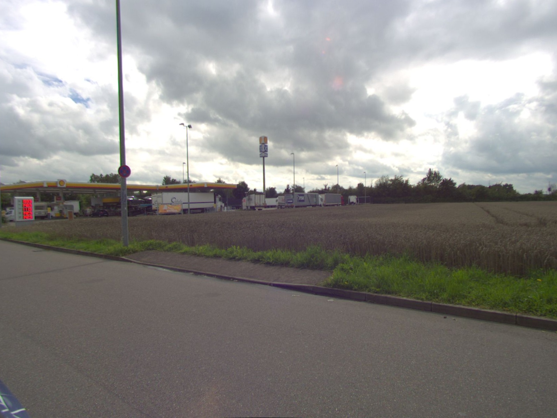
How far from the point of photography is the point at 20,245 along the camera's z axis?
16.8m

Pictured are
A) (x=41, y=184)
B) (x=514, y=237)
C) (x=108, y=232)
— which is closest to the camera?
(x=514, y=237)

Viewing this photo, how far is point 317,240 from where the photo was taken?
8.67 meters

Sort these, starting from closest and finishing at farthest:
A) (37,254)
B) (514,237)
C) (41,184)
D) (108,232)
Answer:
(514,237) → (37,254) → (108,232) → (41,184)

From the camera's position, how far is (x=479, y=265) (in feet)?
21.4

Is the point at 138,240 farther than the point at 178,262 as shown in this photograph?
Yes

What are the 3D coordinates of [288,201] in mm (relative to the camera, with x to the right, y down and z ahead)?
(2266, -1582, 79057)

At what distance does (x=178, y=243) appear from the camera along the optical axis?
36.3ft

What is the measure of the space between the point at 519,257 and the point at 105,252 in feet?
36.6

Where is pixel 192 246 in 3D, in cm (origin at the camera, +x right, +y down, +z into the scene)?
(-288, 123, 1149)

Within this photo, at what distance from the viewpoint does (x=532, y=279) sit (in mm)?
5595

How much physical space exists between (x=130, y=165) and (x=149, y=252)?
2.82 m

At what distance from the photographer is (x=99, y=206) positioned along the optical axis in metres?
78.4

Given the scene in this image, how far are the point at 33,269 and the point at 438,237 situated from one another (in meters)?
10.1

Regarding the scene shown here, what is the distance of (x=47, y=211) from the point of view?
5396 cm

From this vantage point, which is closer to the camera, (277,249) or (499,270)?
(499,270)

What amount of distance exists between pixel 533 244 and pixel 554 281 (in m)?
0.93

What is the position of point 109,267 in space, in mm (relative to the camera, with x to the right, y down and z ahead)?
(-4610, 1557, 9311)

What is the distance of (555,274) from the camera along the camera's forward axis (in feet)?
18.1

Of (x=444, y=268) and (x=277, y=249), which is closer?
(x=444, y=268)

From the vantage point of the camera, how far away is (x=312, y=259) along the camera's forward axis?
785cm

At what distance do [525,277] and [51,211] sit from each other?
65.3 metres

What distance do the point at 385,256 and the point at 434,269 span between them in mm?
1187
